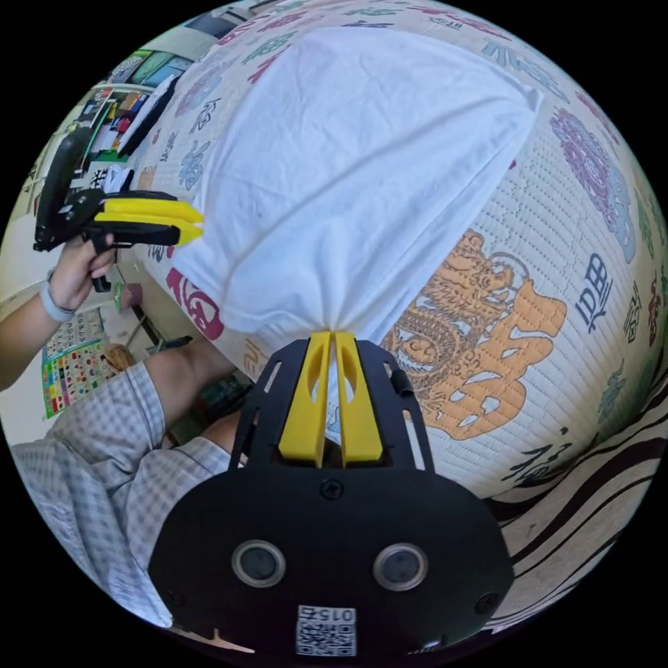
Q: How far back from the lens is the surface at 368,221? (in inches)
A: around 5.6 inches
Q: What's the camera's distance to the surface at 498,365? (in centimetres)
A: around 13.6 centimetres
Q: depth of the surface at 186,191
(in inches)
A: around 7.7 inches
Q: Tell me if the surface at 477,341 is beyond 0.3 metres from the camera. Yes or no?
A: no
